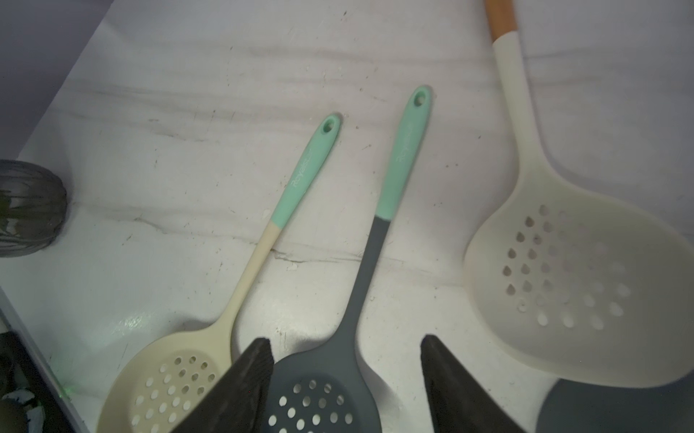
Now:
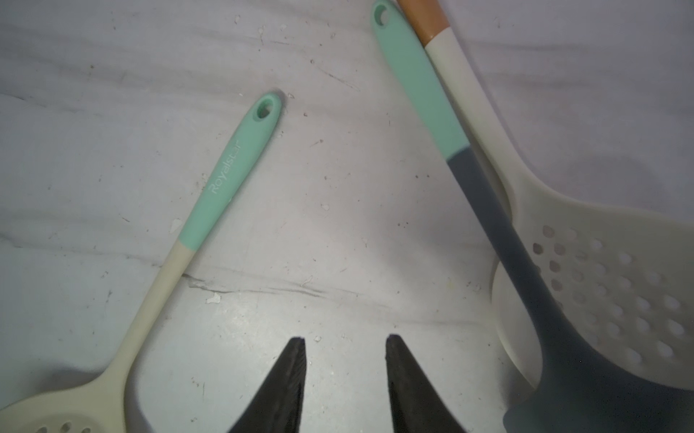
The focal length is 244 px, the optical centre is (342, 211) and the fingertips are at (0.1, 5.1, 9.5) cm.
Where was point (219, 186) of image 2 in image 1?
[298, 182]
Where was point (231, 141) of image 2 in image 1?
[306, 150]
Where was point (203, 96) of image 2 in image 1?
[285, 122]
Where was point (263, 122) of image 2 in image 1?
[327, 135]
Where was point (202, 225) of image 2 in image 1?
[286, 211]
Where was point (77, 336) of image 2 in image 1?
[199, 295]
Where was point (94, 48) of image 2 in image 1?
[215, 98]
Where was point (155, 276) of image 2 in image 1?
[252, 251]
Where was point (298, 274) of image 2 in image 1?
[355, 246]
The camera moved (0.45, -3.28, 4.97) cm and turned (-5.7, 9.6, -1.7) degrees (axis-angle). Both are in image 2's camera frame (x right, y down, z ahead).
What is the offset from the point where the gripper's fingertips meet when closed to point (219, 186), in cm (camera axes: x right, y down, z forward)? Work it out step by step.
Match in image 1: (298, 182)
Lens distortion: small
Corrected for the turn = (298, 182) rotated by (5.7, -9.6, 1.7) degrees = (254, 153)
Shift in x = 254 − 219 = 35 px
Pixels from centre = 254 − 342 = -88 px
Depth = (focal length × move right − pixels from centre × move ahead) / shift = (244 × 0.45 − (-88) × 4.97) / 35 = (109.8 − (-437.36)) / 35 = 547.16 / 35 = 15.6 cm
Right of the camera = (x − centre x) × depth / focal length = (219 − 342) × 15.6 / 244 = -7.9 cm
Down from the camera = (y − centre y) × depth / focal length = (186 − 211) × 15.6 / 244 = -1.6 cm
From the fingertips = (right, down, depth) − fingertips = (-7.9, -1.6, 15.6) − (0.1, 5.1, 9.5) = (-8.0, -6.7, 6.1) cm
Would the fingertips close on that exact spot? no
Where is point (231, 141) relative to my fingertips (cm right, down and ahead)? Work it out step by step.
Match in image 1: (306, 150)
Lens distortion: small
Corrected for the turn = (306, 150) rotated by (5.7, -9.6, 1.7) degrees = (263, 119)
Shift in x = 263 − 231 = 32 px
Pixels from centre = 263 − 342 = -79 px
Depth = (focal length × move right − pixels from centre × move ahead) / shift = (244 × 0.45 − (-79) × 4.97) / 32 = (109.8 − (-392.63)) / 32 = 502.43 / 32 = 15.7 cm
Right of the camera ≈ -7.2 cm
Down from the camera ≈ -4.2 cm
From the fingertips = (right, down, depth) − fingertips = (-7.2, -4.2, 15.7) − (0.1, 5.1, 9.5) = (-7.3, -9.3, 6.2) cm
Would the fingertips close on that exact spot? no
